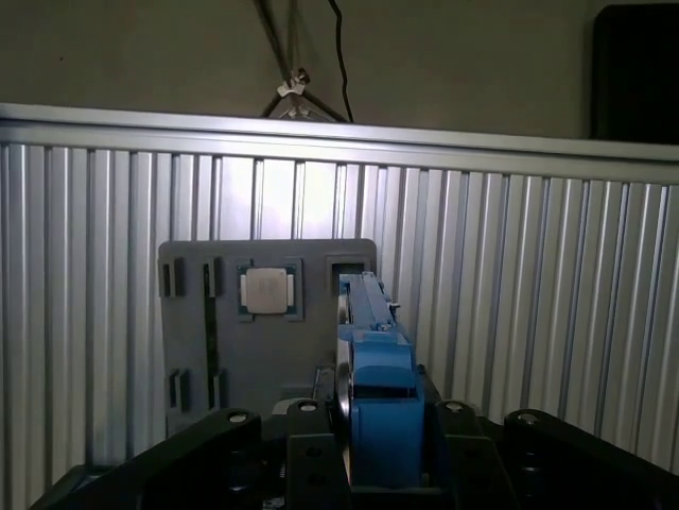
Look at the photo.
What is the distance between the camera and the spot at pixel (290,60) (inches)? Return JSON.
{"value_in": 43.7}
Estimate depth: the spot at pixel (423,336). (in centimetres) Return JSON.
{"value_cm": 41.4}
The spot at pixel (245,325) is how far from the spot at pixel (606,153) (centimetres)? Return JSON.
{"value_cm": 38.7}
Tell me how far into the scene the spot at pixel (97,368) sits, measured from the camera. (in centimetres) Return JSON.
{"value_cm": 41.1}
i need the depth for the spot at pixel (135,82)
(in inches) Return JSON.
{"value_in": 45.2}
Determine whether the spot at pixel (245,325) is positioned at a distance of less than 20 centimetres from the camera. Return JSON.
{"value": false}
